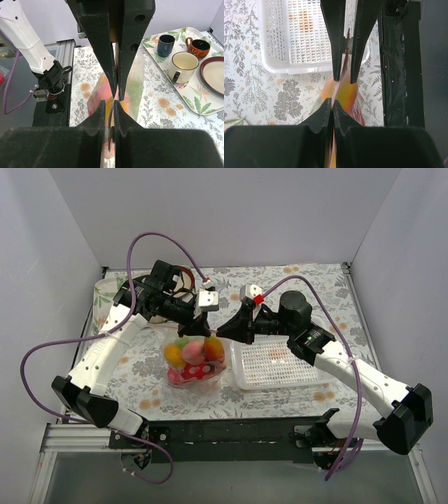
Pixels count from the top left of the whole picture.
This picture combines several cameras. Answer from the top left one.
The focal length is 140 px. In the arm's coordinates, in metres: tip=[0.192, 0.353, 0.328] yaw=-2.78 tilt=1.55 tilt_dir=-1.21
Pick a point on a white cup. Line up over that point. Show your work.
White cup: at (184, 65)
Spot straight below the gripper: (118, 160)
Gap right in the image ≈ 0.247 m
Gap up in the image ≈ 0.286 m
Image right, in the arm's axes = (cos(yaw), sin(yaw)) = (cos(-2.78), sin(-2.78)) = (-0.935, -0.354)
Image up, in the arm's axes = (-sin(yaw), cos(yaw)) = (0.354, -0.935)
Move = gap right × image right + gap up × image up = 0.247 × (-0.935, -0.354) + 0.286 × (0.354, -0.935) = (-0.130, -0.355) m
Target = tip + move = (0.192, 0.353) + (-0.130, -0.355) = (0.062, -0.002) m
Distance to move = √((-0.130)² + (-0.355)²) = 0.378 m
Lined up before the move (within 0.02 m)? 0.378 ≥ 0.02, so no
